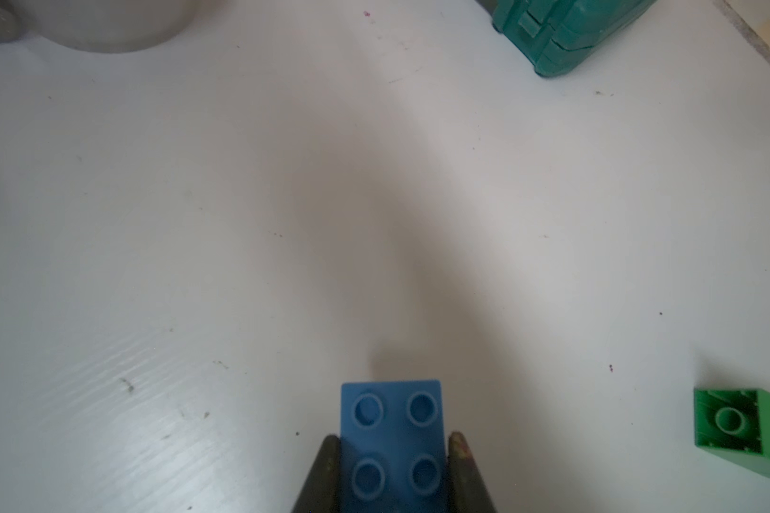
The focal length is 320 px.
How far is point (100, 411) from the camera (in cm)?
12.5
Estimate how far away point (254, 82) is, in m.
0.189
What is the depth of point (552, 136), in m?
0.239
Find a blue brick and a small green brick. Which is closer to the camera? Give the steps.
Blue brick: at (393, 441), depth ≈ 8.4 cm
Small green brick: at (759, 431), depth ≈ 16.7 cm
Depths: 8.4 < 16.7
Answer: blue brick
